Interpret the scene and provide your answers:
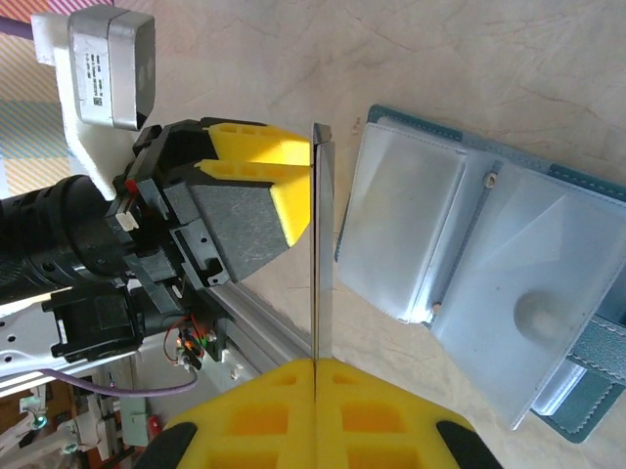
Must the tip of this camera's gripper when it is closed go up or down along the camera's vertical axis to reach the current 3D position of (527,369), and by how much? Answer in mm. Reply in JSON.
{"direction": "down", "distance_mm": 20}

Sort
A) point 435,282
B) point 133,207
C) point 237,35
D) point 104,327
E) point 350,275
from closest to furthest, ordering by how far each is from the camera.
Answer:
point 133,207
point 435,282
point 350,275
point 237,35
point 104,327

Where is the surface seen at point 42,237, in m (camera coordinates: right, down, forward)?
(-0.134, 0.001, 0.191)

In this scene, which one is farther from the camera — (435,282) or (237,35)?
(237,35)

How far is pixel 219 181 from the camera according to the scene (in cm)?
17.1

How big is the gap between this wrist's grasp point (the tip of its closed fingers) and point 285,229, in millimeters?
100

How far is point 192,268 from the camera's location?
0.191m

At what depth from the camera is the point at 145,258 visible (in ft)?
0.565

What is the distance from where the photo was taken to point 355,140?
23.5cm

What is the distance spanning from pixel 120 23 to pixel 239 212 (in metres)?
0.087

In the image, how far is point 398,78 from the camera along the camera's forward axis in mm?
204

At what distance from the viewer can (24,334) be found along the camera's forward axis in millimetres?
371

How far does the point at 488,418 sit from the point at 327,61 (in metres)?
0.225

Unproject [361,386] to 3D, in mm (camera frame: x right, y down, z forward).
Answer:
(10, 30, 75)

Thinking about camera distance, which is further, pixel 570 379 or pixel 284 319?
pixel 284 319

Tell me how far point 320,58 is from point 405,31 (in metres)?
0.067

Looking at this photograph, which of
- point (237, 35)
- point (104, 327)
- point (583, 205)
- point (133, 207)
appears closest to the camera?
point (583, 205)

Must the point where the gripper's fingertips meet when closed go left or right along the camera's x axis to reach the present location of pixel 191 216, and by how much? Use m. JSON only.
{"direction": "left", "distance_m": 0.055}

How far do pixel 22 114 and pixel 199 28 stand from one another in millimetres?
392

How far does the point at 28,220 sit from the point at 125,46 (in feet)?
0.349

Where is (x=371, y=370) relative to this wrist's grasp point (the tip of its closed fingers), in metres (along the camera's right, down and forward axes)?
(0.041, 0.056, 0.165)

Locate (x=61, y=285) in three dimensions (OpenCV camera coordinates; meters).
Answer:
(-0.135, 0.027, 0.208)

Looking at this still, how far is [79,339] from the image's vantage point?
0.390m

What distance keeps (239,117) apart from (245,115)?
1.2cm

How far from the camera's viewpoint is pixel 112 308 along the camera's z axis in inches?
16.39

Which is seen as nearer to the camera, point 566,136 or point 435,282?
point 566,136

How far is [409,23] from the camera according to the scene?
0.194 metres
